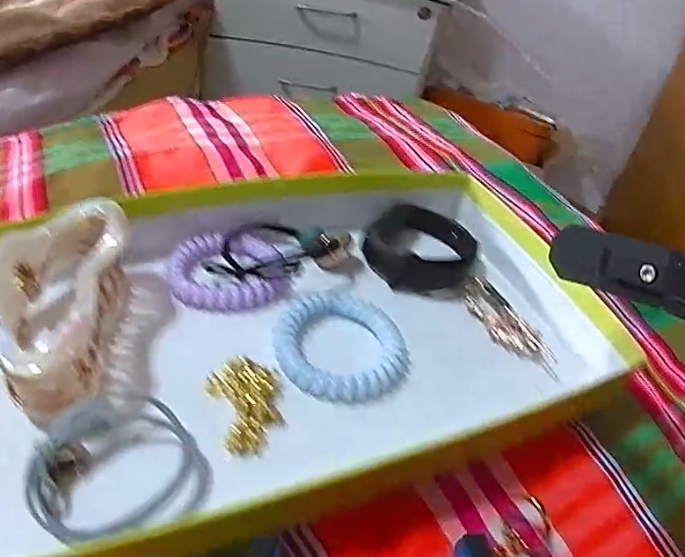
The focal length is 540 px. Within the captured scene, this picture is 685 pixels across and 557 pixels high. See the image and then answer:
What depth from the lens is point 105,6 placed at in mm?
650

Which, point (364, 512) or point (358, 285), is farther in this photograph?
point (358, 285)

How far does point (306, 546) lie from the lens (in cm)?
15.0

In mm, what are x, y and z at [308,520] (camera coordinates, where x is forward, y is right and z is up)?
(151, -11, -72)

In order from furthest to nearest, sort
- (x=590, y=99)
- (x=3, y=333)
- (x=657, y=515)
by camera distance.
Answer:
(x=590, y=99) > (x=657, y=515) > (x=3, y=333)

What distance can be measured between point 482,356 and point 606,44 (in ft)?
4.247

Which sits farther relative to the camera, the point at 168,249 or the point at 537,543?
the point at 168,249

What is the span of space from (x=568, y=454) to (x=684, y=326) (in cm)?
16.7

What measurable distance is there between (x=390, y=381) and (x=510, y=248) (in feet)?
0.389

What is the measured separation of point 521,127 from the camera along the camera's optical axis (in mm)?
1145

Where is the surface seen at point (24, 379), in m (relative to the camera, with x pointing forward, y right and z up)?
(0.143, -0.098, -0.025)

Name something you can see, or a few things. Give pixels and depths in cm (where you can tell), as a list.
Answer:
- blue coil tie [341, 347]
- purple coil tie [236, 272]
- yellow-green tray [218, 518]: 12.3 cm
- gold chain [244, 399]
- black band [420, 245]
- gold hairpin [504, 325]: 24.8 cm

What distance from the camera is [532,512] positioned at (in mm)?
177

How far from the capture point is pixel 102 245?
0.187 metres

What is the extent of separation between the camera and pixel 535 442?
8.01 inches

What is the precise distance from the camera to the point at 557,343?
0.251m

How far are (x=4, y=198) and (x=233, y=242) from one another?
0.139m

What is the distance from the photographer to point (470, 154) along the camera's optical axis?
0.409m
